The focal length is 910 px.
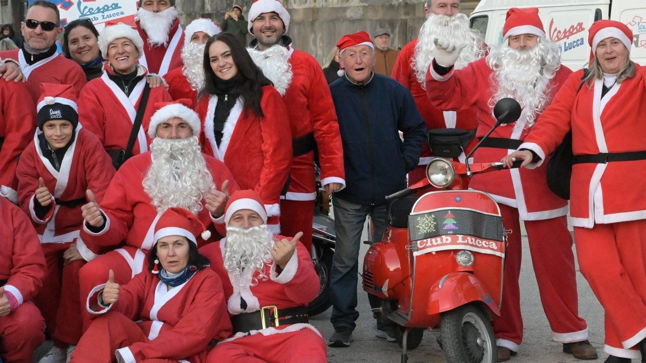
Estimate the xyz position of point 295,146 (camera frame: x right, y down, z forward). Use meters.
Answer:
(-0.19, -0.24, 6.32)

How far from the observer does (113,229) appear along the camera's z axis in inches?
215

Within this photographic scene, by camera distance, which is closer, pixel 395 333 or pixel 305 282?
pixel 305 282

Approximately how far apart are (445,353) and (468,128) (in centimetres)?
237

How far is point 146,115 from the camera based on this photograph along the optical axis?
6.16 m

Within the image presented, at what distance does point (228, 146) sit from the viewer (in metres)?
5.96

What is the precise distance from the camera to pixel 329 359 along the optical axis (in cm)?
600

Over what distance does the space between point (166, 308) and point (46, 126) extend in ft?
5.10

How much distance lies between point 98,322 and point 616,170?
3072mm

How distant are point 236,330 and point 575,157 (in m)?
2.31

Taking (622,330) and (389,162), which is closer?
(622,330)

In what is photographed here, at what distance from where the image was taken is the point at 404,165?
6.36 metres

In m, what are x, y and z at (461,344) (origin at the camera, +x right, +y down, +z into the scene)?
(0.76, 0.90, 5.03)

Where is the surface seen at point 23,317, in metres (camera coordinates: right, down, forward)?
(-1.71, 0.78, 5.19)

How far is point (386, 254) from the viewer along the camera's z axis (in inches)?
227

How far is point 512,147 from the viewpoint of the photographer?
5.90 meters

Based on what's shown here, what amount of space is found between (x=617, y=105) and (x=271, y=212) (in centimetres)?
221

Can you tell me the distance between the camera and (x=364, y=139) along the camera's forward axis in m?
6.29

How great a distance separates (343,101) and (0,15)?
20013 millimetres

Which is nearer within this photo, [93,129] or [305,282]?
[305,282]

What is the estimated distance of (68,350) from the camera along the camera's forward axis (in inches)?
218
